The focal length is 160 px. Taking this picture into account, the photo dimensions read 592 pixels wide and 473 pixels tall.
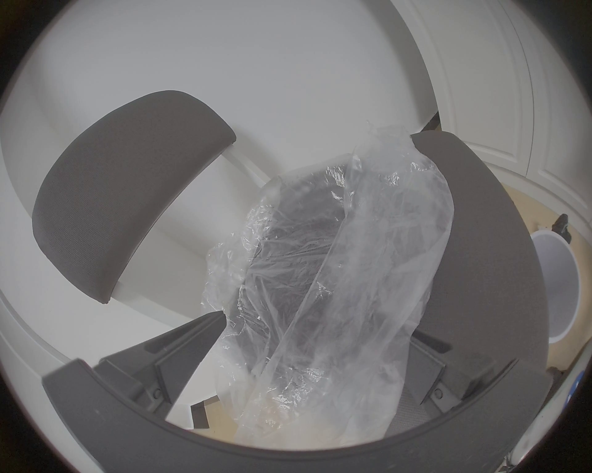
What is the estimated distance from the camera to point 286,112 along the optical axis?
0.411m

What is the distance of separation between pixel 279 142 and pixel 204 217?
1.063ft

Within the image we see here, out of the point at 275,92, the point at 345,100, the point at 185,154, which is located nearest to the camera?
the point at 185,154

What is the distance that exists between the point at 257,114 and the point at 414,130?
2.879 feet

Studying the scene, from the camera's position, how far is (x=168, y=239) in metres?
0.397

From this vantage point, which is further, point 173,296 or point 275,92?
point 275,92

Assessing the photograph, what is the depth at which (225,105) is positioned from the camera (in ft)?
1.095

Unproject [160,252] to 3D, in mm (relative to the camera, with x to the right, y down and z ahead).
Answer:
(-318, 35, 305)

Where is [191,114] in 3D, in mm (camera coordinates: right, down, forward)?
(-197, -233, 222)

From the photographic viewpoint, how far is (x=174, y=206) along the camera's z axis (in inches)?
15.00

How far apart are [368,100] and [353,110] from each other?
10.5cm

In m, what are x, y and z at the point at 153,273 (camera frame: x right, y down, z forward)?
(-0.253, 0.065, 0.221)

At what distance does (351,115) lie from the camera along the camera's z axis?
19.66 inches

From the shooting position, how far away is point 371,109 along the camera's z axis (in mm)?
517

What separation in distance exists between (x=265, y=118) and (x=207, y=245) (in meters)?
0.431

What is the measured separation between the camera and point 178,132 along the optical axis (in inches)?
7.97

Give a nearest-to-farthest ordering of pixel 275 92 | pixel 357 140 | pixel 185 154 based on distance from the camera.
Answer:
pixel 185 154 → pixel 275 92 → pixel 357 140

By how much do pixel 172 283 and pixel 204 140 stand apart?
27.1 centimetres

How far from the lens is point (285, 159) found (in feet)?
1.595

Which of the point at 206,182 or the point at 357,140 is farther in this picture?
the point at 357,140

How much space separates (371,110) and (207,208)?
73.2 centimetres

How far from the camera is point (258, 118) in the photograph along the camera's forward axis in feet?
1.277

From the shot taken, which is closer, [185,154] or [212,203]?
[185,154]
